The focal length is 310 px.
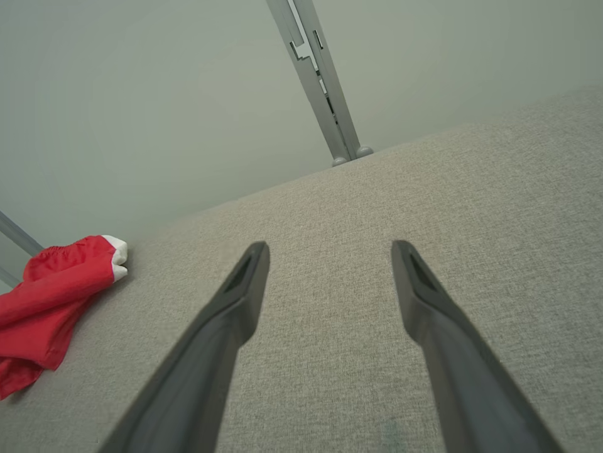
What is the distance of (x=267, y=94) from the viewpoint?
0.60 metres

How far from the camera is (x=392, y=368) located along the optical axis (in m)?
0.17

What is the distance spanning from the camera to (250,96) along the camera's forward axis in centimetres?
60.2

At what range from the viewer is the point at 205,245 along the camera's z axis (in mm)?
360

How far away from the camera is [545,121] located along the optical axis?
27.9cm

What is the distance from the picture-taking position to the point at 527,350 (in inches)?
5.95

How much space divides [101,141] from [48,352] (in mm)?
492

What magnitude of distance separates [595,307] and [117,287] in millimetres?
435

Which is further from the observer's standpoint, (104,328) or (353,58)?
(353,58)

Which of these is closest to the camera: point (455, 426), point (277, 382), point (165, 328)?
point (455, 426)

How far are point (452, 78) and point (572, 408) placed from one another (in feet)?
1.90

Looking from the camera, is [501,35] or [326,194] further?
[501,35]

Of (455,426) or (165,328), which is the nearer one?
(455,426)

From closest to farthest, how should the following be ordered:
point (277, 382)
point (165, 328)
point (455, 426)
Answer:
point (455, 426)
point (277, 382)
point (165, 328)

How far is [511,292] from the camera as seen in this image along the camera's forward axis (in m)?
0.17

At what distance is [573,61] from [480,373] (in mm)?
698

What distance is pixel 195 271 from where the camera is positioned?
326 mm

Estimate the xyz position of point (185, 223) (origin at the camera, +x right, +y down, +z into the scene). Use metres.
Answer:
(-0.159, -0.004, 0.437)

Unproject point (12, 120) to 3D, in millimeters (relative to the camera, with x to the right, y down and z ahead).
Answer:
(-572, -210, 621)

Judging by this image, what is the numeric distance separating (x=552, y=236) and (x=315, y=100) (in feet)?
1.64

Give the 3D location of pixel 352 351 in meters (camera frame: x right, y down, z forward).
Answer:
(0.032, 0.077, 0.189)

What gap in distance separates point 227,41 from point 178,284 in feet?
1.43

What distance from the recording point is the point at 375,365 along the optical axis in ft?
0.58
